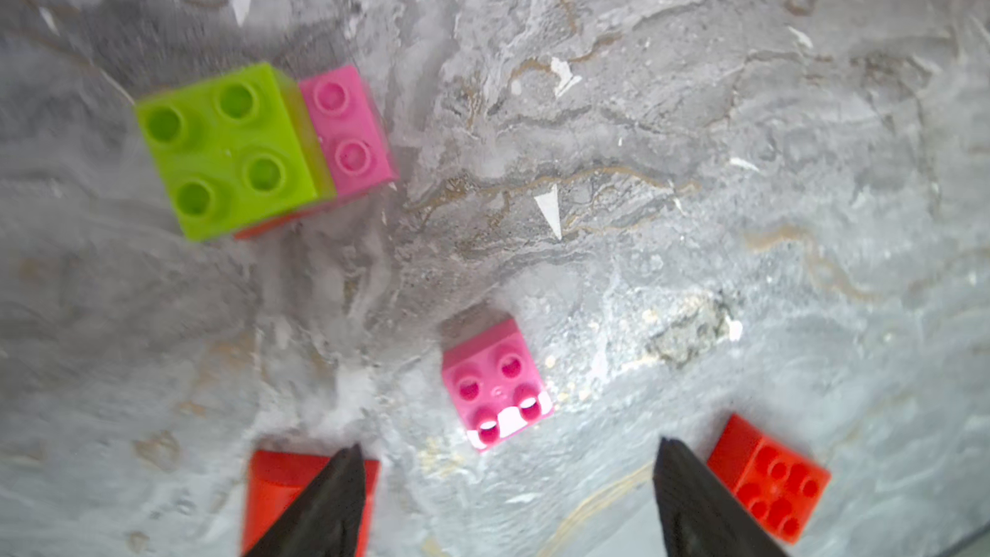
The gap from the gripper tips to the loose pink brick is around 2.1 inches.
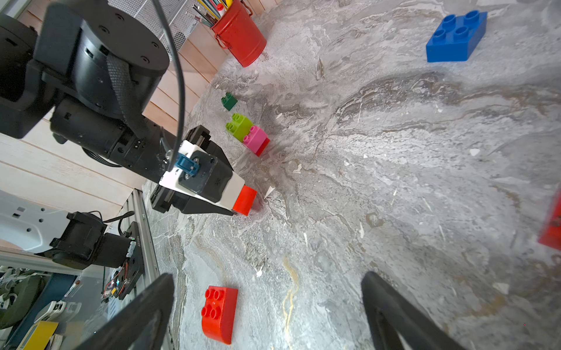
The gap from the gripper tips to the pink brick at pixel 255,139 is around 8.7 inches.
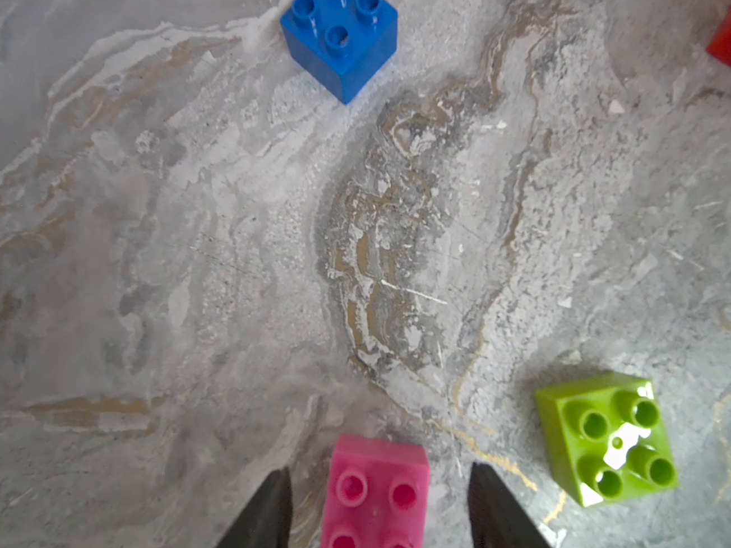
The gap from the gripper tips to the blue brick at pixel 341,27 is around 5.4 inches.
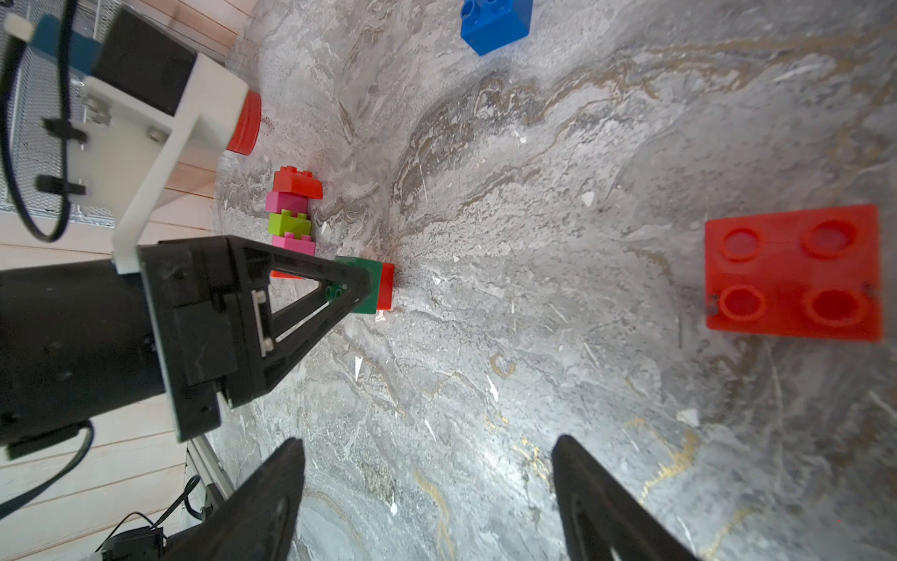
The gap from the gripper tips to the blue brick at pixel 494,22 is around 7.4 inches.
